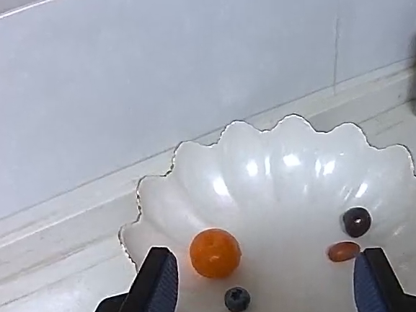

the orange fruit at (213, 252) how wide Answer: It measures about 4.7 cm.
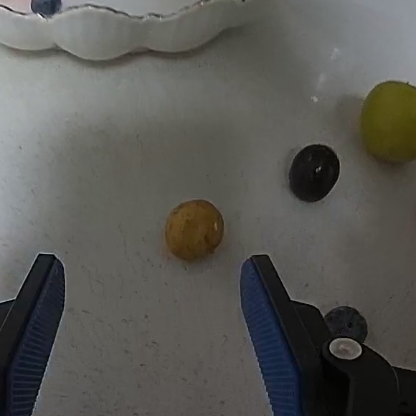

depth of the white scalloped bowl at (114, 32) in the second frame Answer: The depth is 22.1 cm.
